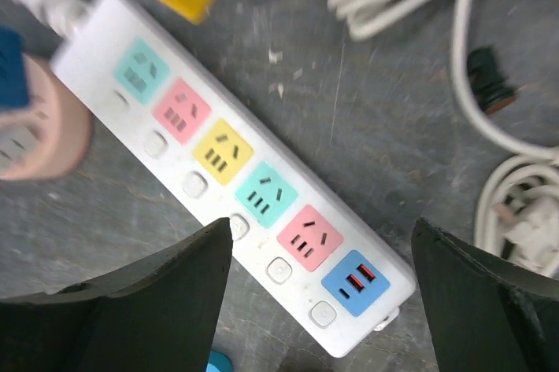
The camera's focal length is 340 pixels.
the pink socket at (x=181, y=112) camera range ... 23.6 cm.
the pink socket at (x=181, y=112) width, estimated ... 3.3 cm.
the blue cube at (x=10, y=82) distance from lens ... 24.2 cm.
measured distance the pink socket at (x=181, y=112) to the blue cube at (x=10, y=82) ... 12.7 cm.
